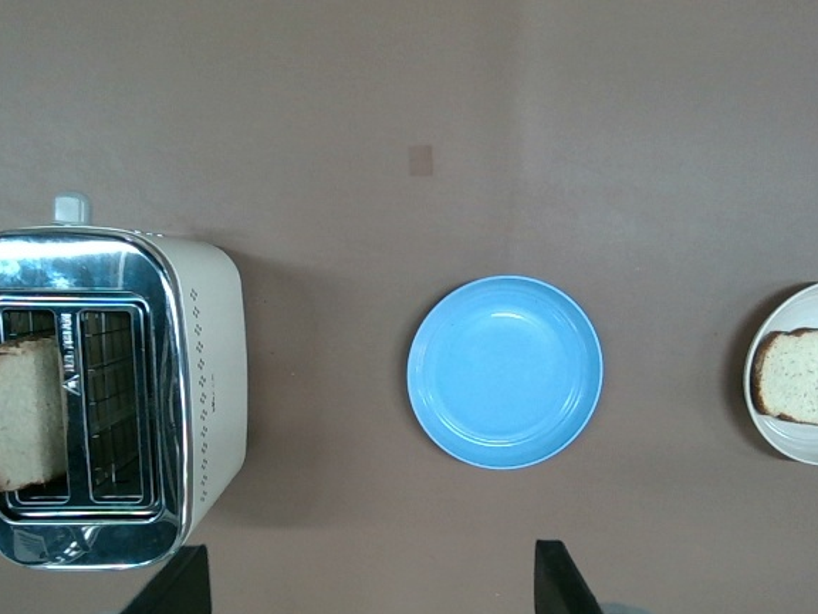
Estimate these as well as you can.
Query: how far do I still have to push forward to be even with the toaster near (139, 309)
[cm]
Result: 21.8 cm.
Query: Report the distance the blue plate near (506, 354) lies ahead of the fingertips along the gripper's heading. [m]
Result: 0.406 m.
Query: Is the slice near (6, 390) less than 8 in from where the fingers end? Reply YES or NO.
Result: NO.
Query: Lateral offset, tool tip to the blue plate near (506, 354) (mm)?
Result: Right: 108 mm.
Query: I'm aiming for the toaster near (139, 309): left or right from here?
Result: Left.
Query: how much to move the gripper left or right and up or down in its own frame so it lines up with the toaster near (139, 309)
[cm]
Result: Left: 17.6 cm, then up: 7.0 cm.
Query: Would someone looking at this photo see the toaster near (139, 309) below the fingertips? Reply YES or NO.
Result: NO.
